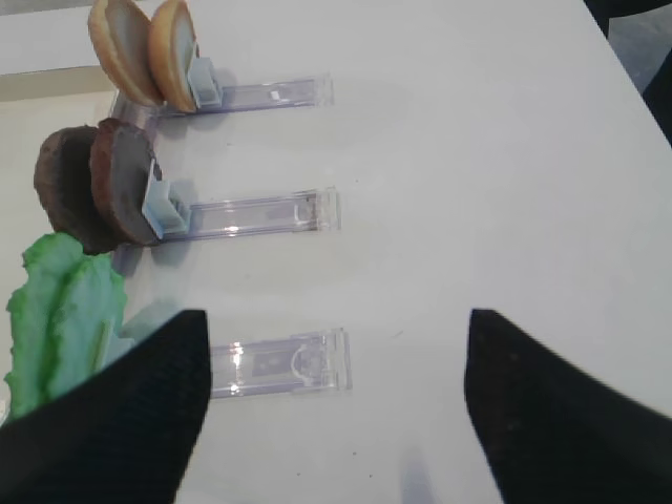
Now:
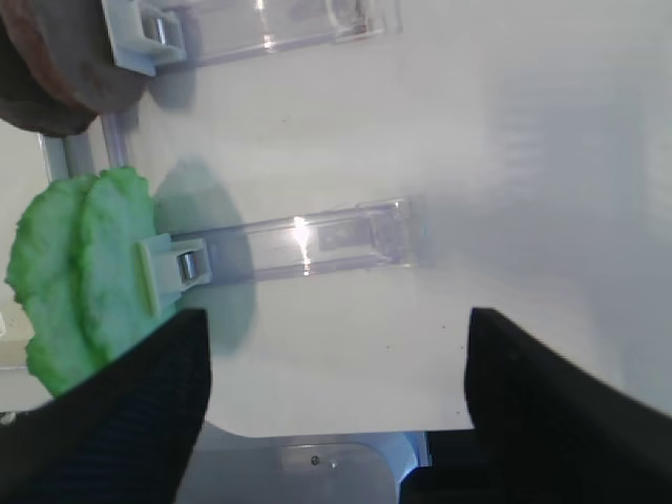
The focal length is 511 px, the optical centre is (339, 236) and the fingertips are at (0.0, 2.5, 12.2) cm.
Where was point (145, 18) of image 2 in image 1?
[171, 195]
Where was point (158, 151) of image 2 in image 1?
[141, 292]
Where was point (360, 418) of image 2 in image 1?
out of view
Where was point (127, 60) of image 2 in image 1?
[148, 214]
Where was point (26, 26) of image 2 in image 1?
[104, 157]
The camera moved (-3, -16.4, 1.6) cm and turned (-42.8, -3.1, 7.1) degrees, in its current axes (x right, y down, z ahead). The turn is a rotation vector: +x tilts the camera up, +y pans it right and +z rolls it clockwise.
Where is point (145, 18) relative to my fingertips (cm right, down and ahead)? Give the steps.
Same point in image 1: (171, 195)
Lens distortion: small
With the camera's turn undone = (171, 195) rotated by (42.8, 3.1, -7.1) degrees = (100, -274)
Shift in y = -274 - 18 = -292 px
Pixels from centre = -274 - 236 = -510 px
Depth = (focal length · move down - pixels from centre · move ahead) / shift = (511 · (-16.4) - (-510) · 1.6) / (-292) = (-8380.4 - (-816)) / (-292) = -7564.4 / (-292) = 25.9 cm
Right of the camera ≈ -9.7 cm
Down from the camera ≈ -10.9 cm
From the fingertips = (right, down, depth) - fingertips = (-9.7, -10.9, 25.9) - (0.0, 2.5, 12.2) = (-9.7, -13.4, 13.7) cm
Between the fingers? no
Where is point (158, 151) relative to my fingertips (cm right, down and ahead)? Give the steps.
Same point in image 1: (141, 292)
Lens distortion: small
With the camera's turn undone = (141, 292) rotated by (42.8, 3.1, -7.1) degrees = (118, -106)
Shift in y = -106 - 151 = -257 px
Pixels from centre = -106 - 236 = -342 px
Depth = (focal length · move down - pixels from centre · move ahead) / shift = (511 · (-16.4) - (-342) · 1.6) / (-257) = (-8380.4 - (-547.2)) / (-257) = -7833.2 / (-257) = 30.5 cm
Right of the camera = (x - centre x) · depth / focal length = (158 - 339) · 30.5 / 511 = -10.8 cm
Down from the camera = (y - centre y) · depth / focal length = (151 - 236) · 30.5 / 511 = -5.1 cm
From the fingertips = (right, down, depth) - fingertips = (-10.8, -5.1, 30.5) - (0.0, 2.5, 12.2) = (-10.8, -7.6, 18.3) cm
Between the fingers? no
